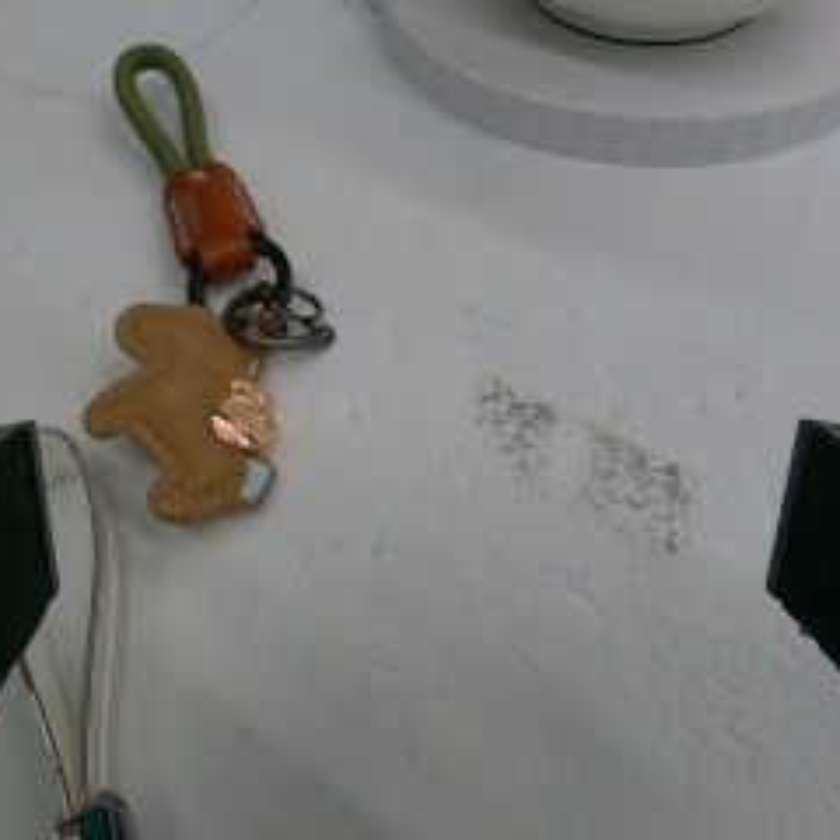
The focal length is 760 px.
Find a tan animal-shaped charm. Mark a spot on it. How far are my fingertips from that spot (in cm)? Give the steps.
Where the fingertips would meet: pixel (388, 463), depth: about 11.2 cm
Tan animal-shaped charm: pixel (176, 404), depth: about 16.2 cm
Ahead = object depth - fingertip depth = 16.2 - 11.2 = 5.0 cm
Right of the fingertips: about -4.1 cm
Down from the fingertips: about -1.0 cm
Straight-line distance = sqrt(ahead^2 + right^2 + down^2) = sqrt(5.0^2 + (-4.1)^2 + (-1.0)^2) = 6.5 cm
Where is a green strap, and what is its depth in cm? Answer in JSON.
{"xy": [152, 57], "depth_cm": 24.6}
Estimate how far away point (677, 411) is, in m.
0.166
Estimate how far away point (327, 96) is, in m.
0.245
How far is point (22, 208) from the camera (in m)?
0.223
